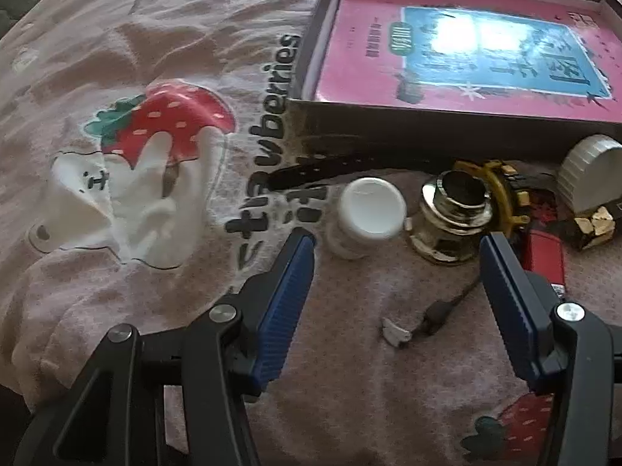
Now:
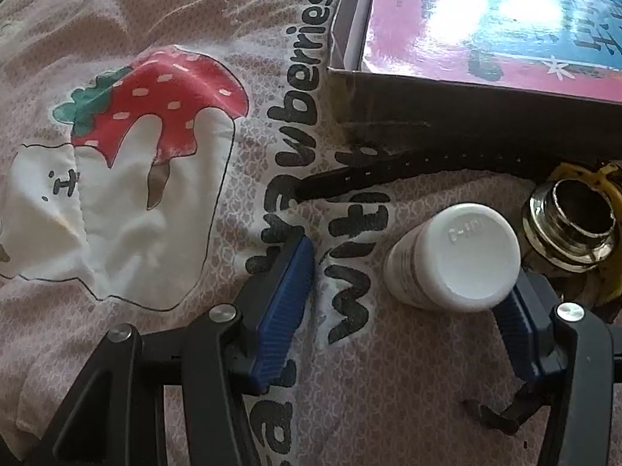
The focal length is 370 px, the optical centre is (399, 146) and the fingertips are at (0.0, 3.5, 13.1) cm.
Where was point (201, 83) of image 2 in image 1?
[200, 108]
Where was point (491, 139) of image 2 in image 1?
[410, 146]
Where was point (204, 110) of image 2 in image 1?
[204, 128]
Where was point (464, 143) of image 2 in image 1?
[388, 149]
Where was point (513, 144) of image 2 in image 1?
[428, 150]
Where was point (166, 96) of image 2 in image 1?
[175, 118]
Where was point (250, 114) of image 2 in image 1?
[237, 131]
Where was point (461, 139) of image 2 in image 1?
[386, 146]
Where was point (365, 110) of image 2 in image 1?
[314, 127]
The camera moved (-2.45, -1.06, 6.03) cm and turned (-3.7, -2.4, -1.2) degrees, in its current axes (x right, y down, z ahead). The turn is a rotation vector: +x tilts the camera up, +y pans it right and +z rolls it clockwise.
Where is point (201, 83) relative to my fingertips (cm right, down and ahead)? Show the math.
In image 1: (200, 108)
Lens distortion: too large to triangulate
Depth by eye ~ 15.3 cm
Right of the camera ~ -9.3 cm
Down from the camera ~ -2.9 cm
From the fingertips = (right, down, depth) - fingertips = (-9.3, -2.9, 15.3) - (0.0, 3.5, 13.1) = (-9.3, -6.4, 2.2) cm
Would closing now pinch that exact spot? no
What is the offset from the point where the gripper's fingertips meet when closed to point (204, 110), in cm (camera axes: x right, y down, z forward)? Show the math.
In image 1: (204, 128)
Lens distortion: too large to triangulate
Depth by eye ~ 13.7 cm
Right of the camera ~ -8.0 cm
Down from the camera ~ -1.5 cm
From the fingertips = (right, down, depth) - fingertips = (-8.0, -1.5, 13.7) - (0.0, 3.5, 13.1) = (-8.0, -5.0, 0.6) cm
Would closing now pinch that exact spot? no
